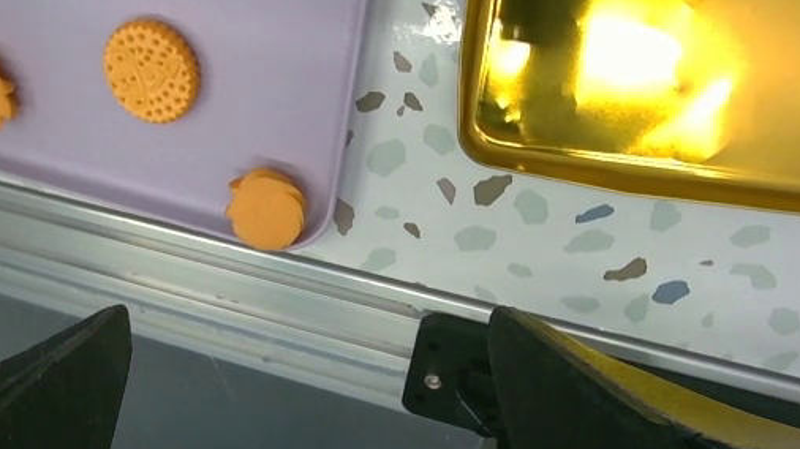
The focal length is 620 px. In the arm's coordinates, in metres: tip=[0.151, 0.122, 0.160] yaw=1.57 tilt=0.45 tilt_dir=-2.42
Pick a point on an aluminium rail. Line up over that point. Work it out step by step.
Aluminium rail: pixel (190, 283)
Where the gripper would land: (417, 114)
Error right in the image ≈ -0.125 m
Error up in the image ≈ -0.117 m
Image right, in the arm's axes = (cos(yaw), sin(yaw)) = (cos(1.57), sin(1.57)) = (0.001, 1.000)
Image up, in the arm's axes = (-sin(yaw), cos(yaw)) = (-1.000, 0.001)
Move = error right × image right + error up × image up = -0.125 × (0.001, 1.000) + (-0.117) × (-1.000, 0.001) = (0.117, -0.125) m
Target = tip + move = (0.151, 0.122) + (0.117, -0.125) = (0.268, -0.003) m
Length of the move = √(0.117² + (-0.125)²) = 0.171 m
Lined up before moving (within 0.02 m)? 0.171 ≥ 0.02, so no
